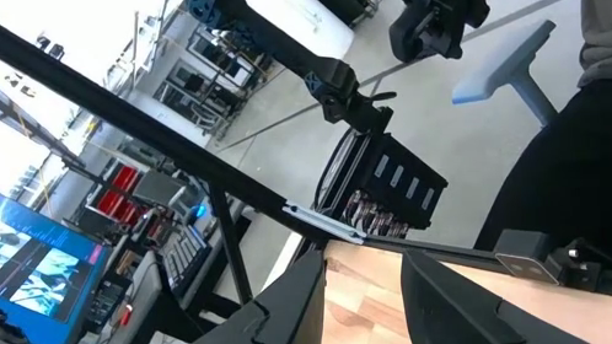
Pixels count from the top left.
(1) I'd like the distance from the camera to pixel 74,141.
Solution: About 430.0 cm.
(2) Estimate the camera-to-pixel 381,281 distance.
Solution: Somewhere near 52.6 cm.
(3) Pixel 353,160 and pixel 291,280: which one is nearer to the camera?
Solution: Pixel 291,280 sits closer.
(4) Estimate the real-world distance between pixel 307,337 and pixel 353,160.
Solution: It comes to 71.5 cm.
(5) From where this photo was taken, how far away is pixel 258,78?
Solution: Around 594.2 cm.
